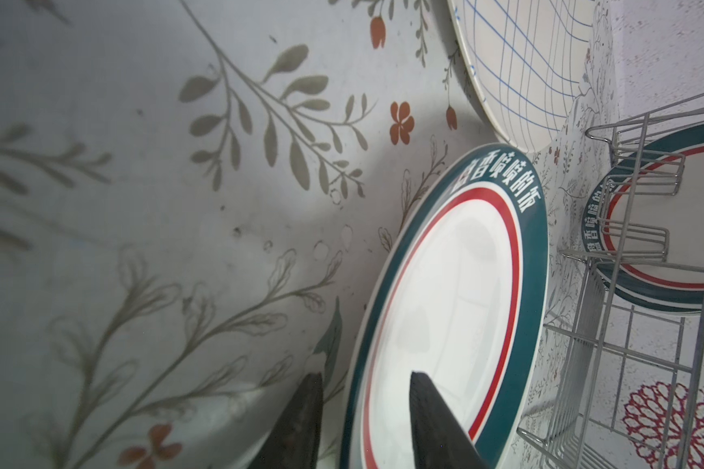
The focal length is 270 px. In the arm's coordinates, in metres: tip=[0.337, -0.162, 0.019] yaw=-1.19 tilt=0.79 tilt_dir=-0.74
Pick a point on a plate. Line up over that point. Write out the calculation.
Plate: at (456, 306)
Going straight down, the gripper lands at: (345, 366)
Offset right in the picture ≈ 0.068 m
Offset up in the picture ≈ 0.005 m
Picture right, in the arm's axes = (cos(yaw), sin(yaw)) = (cos(-1.19), sin(-1.19)) = (0.372, -0.928)
Picture up, in the arm's axes = (-sin(yaw), cos(yaw)) = (0.928, 0.372)
Move = offset right × picture right + offset up × picture up = 0.068 × (0.372, -0.928) + 0.005 × (0.928, 0.372) = (0.030, -0.061) m
New position = tip + move = (0.337, -0.162) + (0.030, -0.061) = (0.367, -0.223) m
Distance to move = √(0.030² + (-0.061)²) = 0.068 m
Lined up before moving (within 0.02 m)? 0.068 ≥ 0.02, so no
